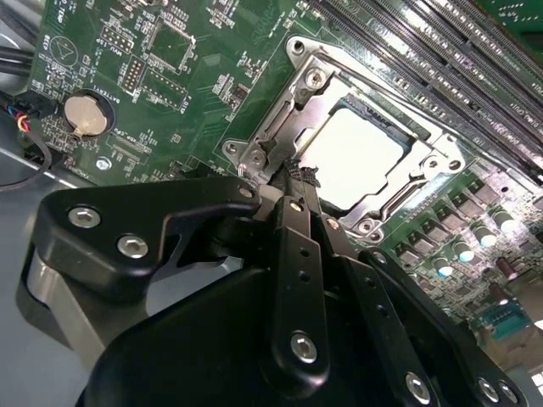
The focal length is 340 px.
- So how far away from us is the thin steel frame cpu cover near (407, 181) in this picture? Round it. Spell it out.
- six inches
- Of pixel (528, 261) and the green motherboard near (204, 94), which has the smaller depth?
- the green motherboard near (204, 94)
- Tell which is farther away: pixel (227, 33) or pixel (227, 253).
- pixel (227, 33)
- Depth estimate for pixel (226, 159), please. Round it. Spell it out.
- seven inches
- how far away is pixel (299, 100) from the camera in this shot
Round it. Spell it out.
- six inches
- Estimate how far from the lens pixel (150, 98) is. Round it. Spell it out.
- six inches
